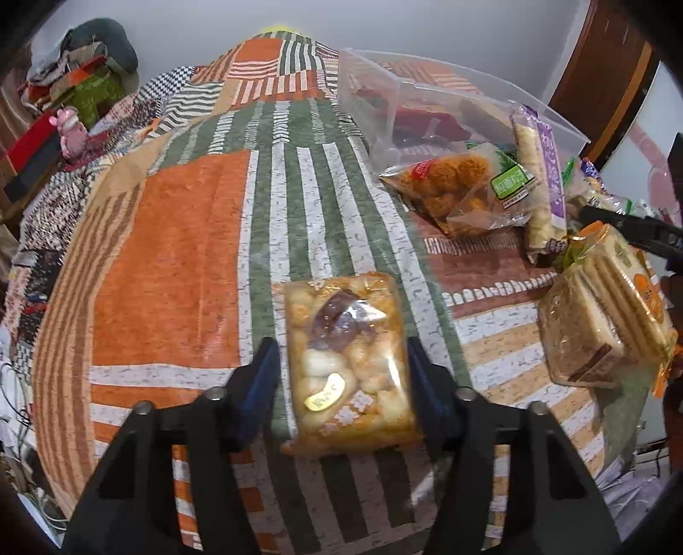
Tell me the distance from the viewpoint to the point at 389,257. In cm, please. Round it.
14

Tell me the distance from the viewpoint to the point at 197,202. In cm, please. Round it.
17

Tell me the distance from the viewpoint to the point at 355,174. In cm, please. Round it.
18

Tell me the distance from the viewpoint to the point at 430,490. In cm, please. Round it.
9

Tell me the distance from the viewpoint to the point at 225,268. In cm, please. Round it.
14

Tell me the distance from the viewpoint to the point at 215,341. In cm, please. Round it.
12

